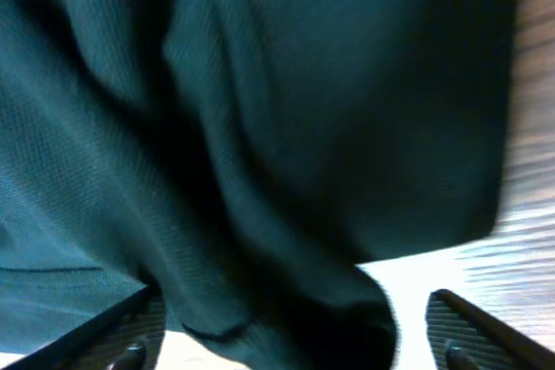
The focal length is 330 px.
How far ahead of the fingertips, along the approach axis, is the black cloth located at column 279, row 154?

11 mm

